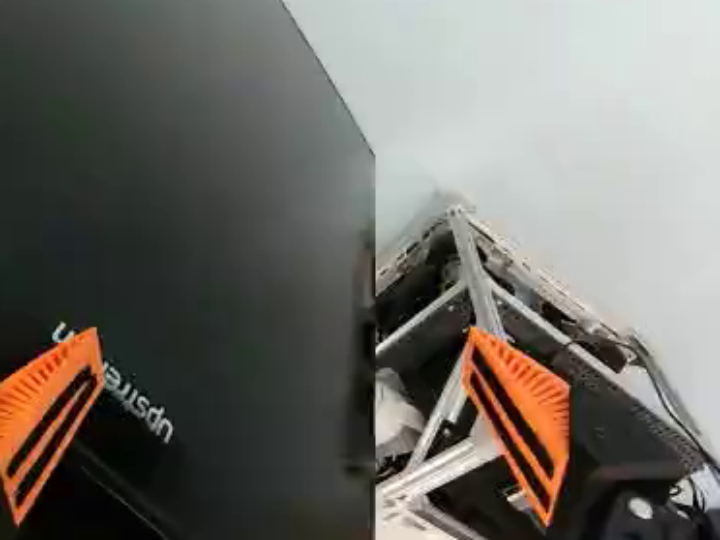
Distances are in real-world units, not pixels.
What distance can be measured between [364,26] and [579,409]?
2.522 feet

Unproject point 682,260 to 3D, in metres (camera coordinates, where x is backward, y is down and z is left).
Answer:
(-1.008, -0.021, -0.609)

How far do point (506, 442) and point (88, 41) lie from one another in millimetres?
312

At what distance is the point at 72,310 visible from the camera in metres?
0.19

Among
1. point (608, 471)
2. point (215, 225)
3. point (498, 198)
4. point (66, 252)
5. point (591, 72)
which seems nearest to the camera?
point (608, 471)

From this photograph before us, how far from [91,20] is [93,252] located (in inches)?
6.90

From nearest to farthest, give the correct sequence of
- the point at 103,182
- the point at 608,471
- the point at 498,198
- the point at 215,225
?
the point at 608,471, the point at 103,182, the point at 215,225, the point at 498,198

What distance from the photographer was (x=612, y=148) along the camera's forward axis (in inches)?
34.72

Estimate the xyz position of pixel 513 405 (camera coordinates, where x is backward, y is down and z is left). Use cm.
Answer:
(-15.6, 4.2, -4.6)

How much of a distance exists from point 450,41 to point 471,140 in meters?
0.18

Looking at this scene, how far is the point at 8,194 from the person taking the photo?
0.597 feet

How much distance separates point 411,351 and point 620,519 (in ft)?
2.11

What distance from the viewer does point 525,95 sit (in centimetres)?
83.3

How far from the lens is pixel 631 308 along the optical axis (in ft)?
3.53

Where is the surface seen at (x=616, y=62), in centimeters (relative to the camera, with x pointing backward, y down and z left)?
(-80.1, -33.3, -40.5)

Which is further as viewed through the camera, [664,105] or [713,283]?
[713,283]

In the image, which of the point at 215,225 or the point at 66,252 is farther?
the point at 215,225

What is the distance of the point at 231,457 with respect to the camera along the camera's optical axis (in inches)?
9.33

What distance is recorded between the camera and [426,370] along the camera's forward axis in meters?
0.74

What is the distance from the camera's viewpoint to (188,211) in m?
0.29

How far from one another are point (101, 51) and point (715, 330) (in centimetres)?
124.4

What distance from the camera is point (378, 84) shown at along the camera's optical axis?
0.82m

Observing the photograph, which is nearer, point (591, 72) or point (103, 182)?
point (103, 182)
